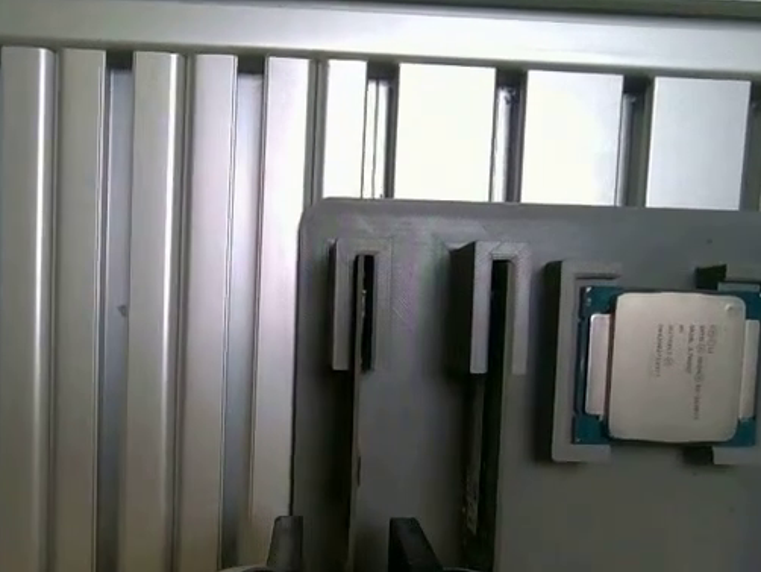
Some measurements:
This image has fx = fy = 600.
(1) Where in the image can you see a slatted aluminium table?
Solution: column 44, row 375
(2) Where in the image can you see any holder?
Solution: column 664, row 557
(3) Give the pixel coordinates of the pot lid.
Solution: Can't see any pot lid.
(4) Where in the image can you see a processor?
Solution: column 672, row 366
